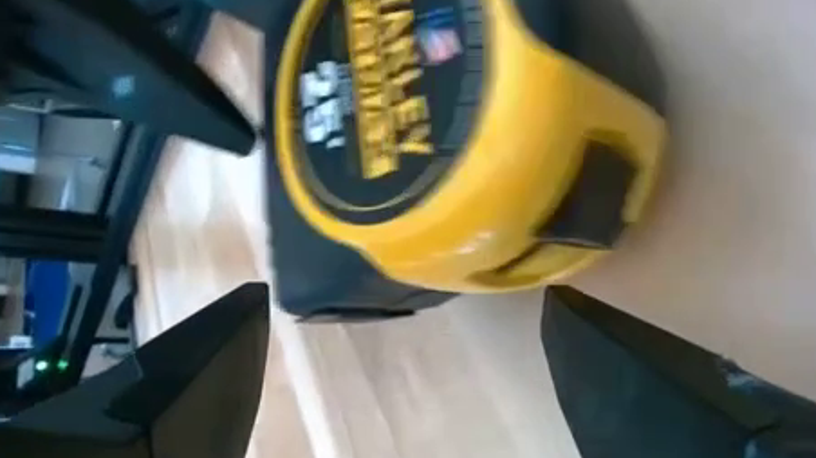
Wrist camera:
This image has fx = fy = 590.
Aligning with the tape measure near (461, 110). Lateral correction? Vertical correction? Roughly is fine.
Right by 1 centimeter, up by 4 centimeters
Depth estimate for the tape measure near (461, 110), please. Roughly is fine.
Approx. 9 centimeters
